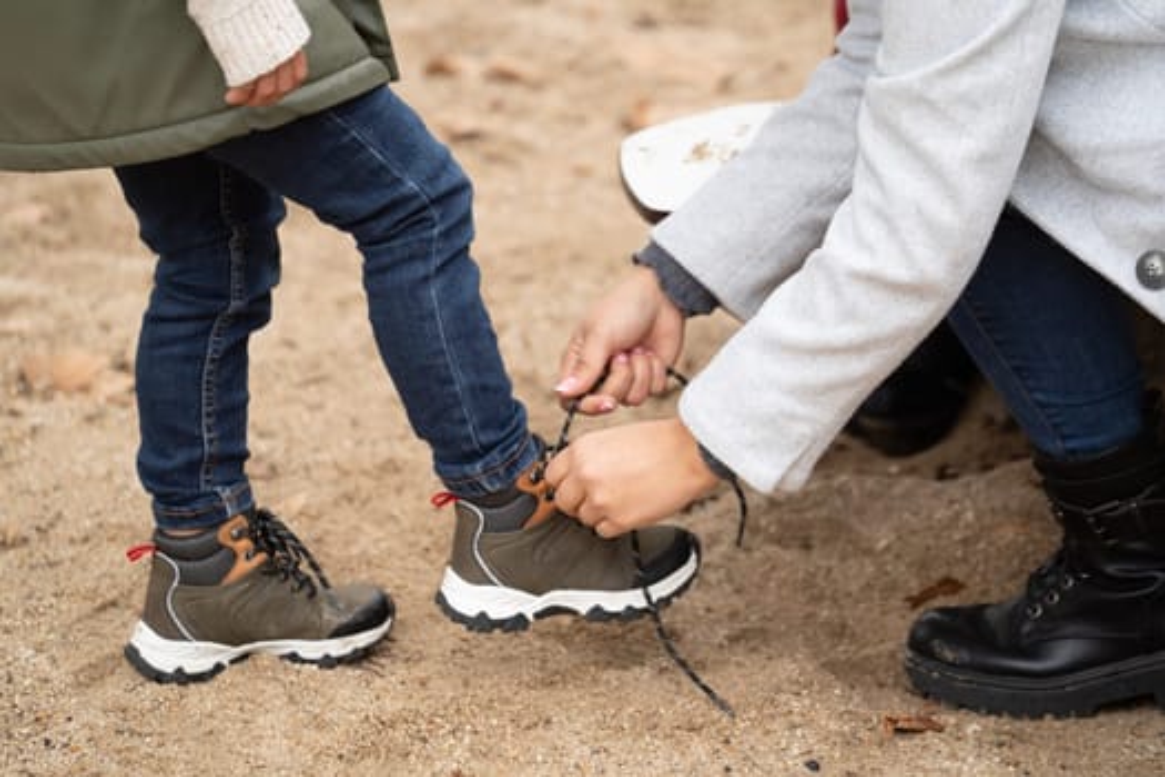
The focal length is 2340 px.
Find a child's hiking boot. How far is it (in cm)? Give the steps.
Location: (247, 604)
Edges: (147, 602), (391, 604)
Size in the image = sqrt((391 - 147)^2 + (604 - 602)^2) = 244 px
True size: about 18.1 cm
Depth = focal length * true size / size in the image = 2340 * 18.1 / 244 = 173.6 cm
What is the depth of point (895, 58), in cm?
146.0
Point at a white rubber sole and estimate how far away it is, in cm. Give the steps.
Location: (223, 656)
Edges: (129, 658), (382, 638)
Size in the image = sqrt((382 - 129)^2 + (658 - 638)^2) = 254 px
True size: about 18.8 cm
Depth = focal length * true size / size in the image = 2340 * 18.8 / 254 = 173.2 cm
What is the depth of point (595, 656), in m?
1.790
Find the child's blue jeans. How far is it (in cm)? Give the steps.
Location: (240, 276)
Edges: (138, 347), (471, 258)
Size in the image = sqrt((471 - 138)^2 + (347 - 258)^2) = 345 px
True size: about 24.4 cm
Depth = focal length * true size / size in the image = 2340 * 24.4 / 345 = 165.5 cm
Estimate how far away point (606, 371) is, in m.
1.695
